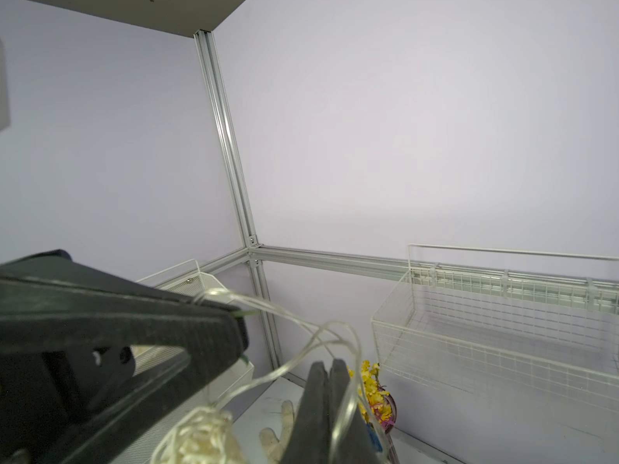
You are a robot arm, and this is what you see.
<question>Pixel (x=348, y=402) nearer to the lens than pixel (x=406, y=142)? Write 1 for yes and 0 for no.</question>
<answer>1</answer>
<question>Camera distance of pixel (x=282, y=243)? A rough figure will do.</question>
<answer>Around 72 centimeters.</answer>
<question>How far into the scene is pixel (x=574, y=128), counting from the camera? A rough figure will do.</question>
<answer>Approximately 29 centimeters.</answer>
